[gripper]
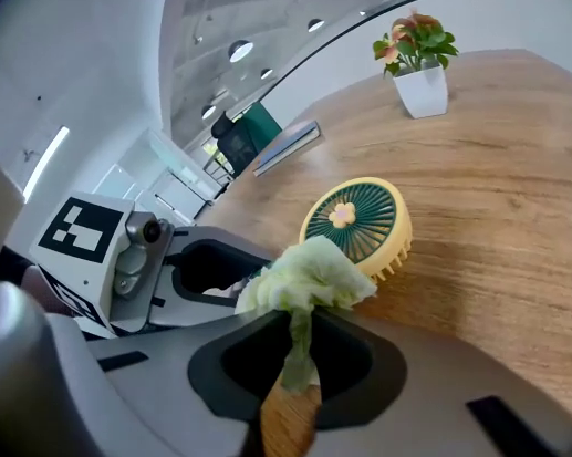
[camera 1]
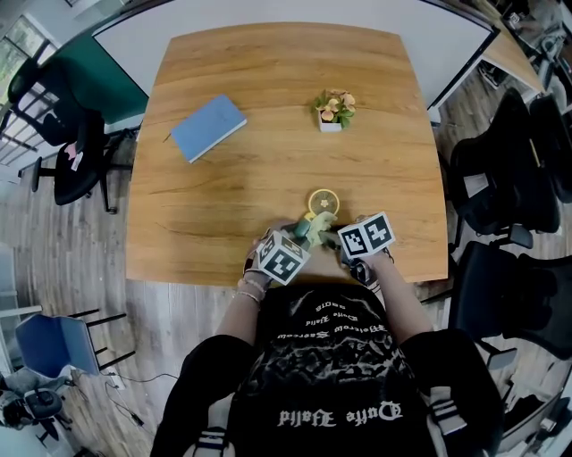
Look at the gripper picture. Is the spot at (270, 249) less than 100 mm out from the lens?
no

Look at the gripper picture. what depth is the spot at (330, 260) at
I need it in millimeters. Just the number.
95

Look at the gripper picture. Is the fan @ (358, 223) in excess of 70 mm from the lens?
yes

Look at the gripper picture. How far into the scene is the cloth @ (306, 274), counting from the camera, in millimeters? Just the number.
104

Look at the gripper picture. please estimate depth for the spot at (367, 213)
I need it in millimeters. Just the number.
110

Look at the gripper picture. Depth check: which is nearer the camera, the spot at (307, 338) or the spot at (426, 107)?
spot at (307, 338)

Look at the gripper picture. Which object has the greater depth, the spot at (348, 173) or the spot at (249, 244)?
spot at (348, 173)

